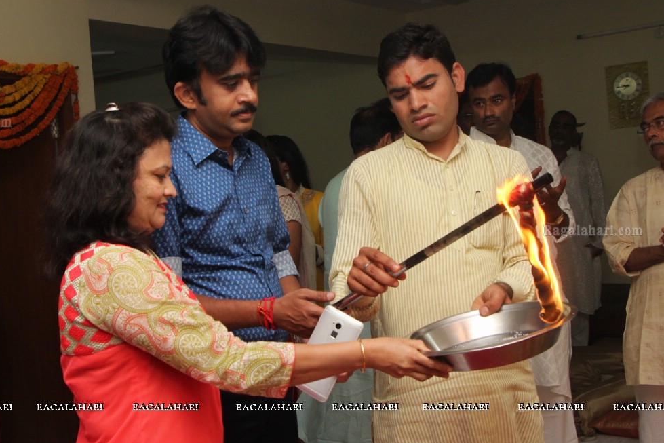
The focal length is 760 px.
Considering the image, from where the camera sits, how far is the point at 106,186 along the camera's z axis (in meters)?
1.37

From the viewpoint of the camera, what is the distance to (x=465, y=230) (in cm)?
151

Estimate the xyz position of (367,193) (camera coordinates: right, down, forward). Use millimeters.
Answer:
(90, -71, 1961)

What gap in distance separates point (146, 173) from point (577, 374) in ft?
14.6

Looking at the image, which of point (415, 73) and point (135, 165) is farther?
point (415, 73)

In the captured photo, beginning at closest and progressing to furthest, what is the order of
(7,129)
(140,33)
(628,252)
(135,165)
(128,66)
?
(135,165) < (628,252) < (7,129) < (140,33) < (128,66)

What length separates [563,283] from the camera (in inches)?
246

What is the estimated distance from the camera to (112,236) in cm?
137

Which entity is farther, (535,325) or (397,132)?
(397,132)

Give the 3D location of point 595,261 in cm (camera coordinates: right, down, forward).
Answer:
(222, 34, 653)

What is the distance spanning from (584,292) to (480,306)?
4891 millimetres

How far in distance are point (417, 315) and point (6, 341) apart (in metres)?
3.86

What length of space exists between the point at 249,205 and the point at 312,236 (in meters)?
1.94

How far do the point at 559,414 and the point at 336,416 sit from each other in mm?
893

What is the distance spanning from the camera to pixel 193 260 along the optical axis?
1.77 m

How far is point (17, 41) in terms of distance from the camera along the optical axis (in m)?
4.33

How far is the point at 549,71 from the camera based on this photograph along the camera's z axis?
7061mm

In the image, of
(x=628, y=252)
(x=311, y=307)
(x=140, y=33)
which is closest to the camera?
(x=311, y=307)

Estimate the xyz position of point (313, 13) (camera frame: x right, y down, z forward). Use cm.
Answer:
(-16, -182, 665)

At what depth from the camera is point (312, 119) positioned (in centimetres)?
861

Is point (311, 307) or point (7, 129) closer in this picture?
point (311, 307)

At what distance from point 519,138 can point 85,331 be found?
2.40 meters

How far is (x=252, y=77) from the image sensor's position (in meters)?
1.85
